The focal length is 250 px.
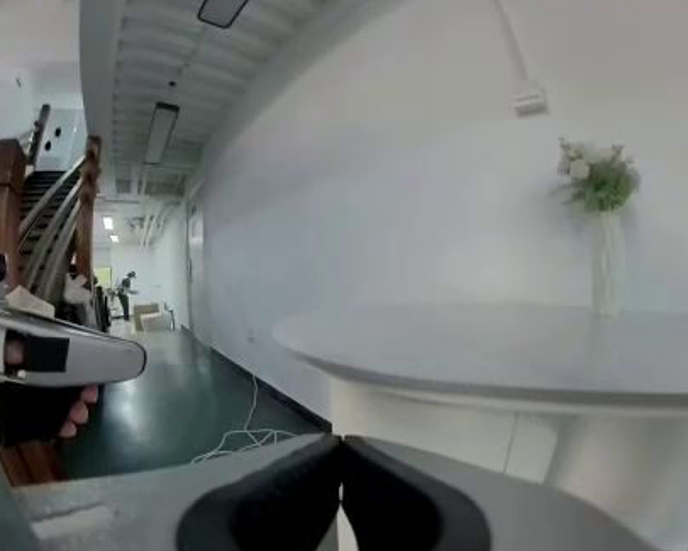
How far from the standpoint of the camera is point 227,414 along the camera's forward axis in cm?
136.5

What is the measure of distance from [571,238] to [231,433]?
1.652 metres

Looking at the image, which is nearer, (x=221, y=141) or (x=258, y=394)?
(x=258, y=394)

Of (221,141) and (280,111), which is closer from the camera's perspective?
(280,111)

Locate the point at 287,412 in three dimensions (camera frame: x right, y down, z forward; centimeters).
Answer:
(-35.1, 83.3, 140.4)

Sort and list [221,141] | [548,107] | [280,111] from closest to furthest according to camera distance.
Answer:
[548,107] → [280,111] → [221,141]

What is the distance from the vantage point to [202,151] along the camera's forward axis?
2.910 metres

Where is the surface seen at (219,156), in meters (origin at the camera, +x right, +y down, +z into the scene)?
(-1.229, -1.213, 2.359)

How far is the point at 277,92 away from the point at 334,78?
634 millimetres

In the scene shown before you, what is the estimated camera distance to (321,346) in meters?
0.243

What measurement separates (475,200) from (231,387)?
1.962m

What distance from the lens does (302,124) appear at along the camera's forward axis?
131.4cm

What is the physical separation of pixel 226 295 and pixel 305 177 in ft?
4.559

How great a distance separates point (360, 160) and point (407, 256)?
18.04 inches

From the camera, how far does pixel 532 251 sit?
1.896ft

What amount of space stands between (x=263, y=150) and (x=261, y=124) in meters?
0.230

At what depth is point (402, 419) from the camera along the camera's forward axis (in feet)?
0.775

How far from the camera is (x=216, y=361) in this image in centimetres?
233.5

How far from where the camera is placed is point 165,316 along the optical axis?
14.272ft

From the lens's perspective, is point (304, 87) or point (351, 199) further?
point (304, 87)

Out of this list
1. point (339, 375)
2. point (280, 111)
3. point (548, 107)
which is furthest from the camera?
point (280, 111)

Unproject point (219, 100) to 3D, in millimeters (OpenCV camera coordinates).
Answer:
(-1175, -1713, 2144)

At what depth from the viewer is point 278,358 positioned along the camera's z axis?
4.933ft
